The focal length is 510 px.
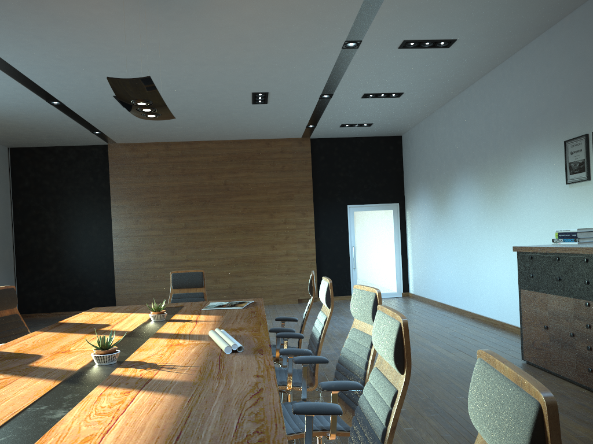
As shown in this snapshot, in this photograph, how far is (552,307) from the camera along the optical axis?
4840 millimetres

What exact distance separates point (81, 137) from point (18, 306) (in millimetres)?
3923

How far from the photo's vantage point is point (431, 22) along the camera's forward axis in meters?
5.58

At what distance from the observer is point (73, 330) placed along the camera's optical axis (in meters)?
3.92

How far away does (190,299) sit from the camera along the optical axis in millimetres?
5872

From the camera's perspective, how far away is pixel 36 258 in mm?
11124

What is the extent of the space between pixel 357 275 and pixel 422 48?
20.5 ft

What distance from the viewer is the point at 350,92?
8102mm

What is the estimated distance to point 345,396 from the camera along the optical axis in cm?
291

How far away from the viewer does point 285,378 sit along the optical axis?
12.1 ft

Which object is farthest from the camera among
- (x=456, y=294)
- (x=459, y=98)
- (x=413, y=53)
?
(x=456, y=294)

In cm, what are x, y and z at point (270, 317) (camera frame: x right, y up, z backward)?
(-48, -134, -954)

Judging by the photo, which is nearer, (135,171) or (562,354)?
(562,354)

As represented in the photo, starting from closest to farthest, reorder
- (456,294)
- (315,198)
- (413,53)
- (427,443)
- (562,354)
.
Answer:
1. (427,443)
2. (562,354)
3. (413,53)
4. (456,294)
5. (315,198)

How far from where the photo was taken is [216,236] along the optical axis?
37.2ft

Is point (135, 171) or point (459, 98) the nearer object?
point (459, 98)

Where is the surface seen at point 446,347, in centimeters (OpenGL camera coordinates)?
(185, -126, -634)

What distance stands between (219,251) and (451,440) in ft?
27.7

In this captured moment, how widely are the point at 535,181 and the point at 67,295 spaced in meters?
9.49

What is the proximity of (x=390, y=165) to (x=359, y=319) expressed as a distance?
9228 mm

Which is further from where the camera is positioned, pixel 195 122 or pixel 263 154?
pixel 263 154

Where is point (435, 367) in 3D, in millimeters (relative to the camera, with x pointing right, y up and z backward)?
(1461, -1284, -5403)

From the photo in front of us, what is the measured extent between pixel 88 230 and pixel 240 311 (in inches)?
308
